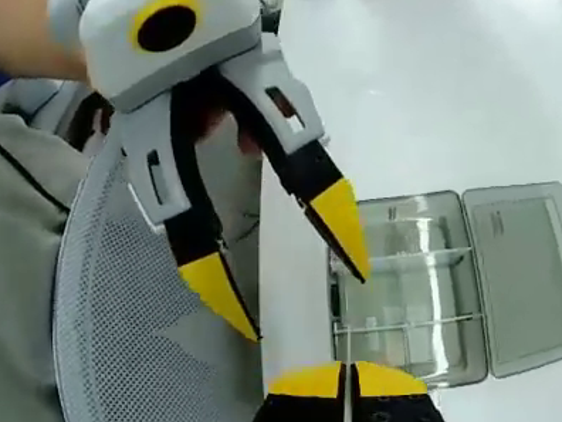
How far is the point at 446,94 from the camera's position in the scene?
12.74 inches

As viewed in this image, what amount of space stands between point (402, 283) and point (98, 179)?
0.968 ft

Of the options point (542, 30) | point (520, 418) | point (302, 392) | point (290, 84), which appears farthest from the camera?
point (542, 30)

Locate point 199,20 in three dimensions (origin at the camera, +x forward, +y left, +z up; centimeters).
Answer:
(9.2, 3.3, 7.0)

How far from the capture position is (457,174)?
276mm

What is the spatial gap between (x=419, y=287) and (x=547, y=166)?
0.217 metres

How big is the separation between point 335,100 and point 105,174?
0.288 m

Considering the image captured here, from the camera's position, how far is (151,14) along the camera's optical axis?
0.079 meters

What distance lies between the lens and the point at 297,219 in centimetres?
31.5

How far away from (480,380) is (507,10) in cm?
65.6

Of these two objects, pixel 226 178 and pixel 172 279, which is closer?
pixel 172 279

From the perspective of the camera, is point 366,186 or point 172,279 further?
point 366,186

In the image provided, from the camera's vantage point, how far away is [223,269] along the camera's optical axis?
0.423 ft

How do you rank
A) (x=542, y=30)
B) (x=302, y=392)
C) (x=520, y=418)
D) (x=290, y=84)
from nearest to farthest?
(x=302, y=392) < (x=290, y=84) < (x=520, y=418) < (x=542, y=30)

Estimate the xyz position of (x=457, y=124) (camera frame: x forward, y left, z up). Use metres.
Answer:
(0.300, -0.204, 0.108)

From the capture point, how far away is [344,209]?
5.22 inches

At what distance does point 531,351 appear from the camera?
0.516ft

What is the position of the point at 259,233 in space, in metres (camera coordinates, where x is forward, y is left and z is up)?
(0.346, 0.026, -0.026)

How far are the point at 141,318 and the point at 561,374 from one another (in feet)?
1.318

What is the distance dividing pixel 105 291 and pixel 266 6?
3.624ft

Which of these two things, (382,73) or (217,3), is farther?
(382,73)

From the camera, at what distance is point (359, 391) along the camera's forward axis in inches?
3.08

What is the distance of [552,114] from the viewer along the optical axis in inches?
10.28
